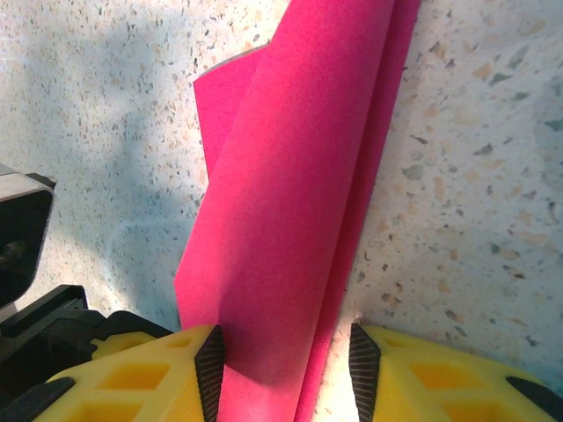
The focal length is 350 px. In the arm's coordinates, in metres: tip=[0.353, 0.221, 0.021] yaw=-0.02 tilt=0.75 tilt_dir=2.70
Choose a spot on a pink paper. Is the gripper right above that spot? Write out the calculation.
Pink paper: at (276, 232)
Spot straight below the gripper: (287, 342)
Offset right in the picture ≈ 0.000 m
Offset up in the picture ≈ 0.032 m
Picture right, in the arm's axes = (cos(yaw), sin(yaw)) = (cos(-0.02), sin(-0.02)) = (1.000, -0.020)
Picture up, in the arm's axes = (-sin(yaw), cos(yaw)) = (0.020, 1.000)
Move = offset right × picture right + offset up × picture up = 0.000 × (1.000, -0.020) + 0.032 × (0.020, 1.000) = (0.001, 0.032) m
New position = tip + move = (0.353, 0.221) + (0.001, 0.032) = (0.354, 0.253) m
Distance to move = √(0.001² + 0.032²) = 0.032 m
Lined up (within 0.02 m)? 0.032 ≥ 0.02, so no
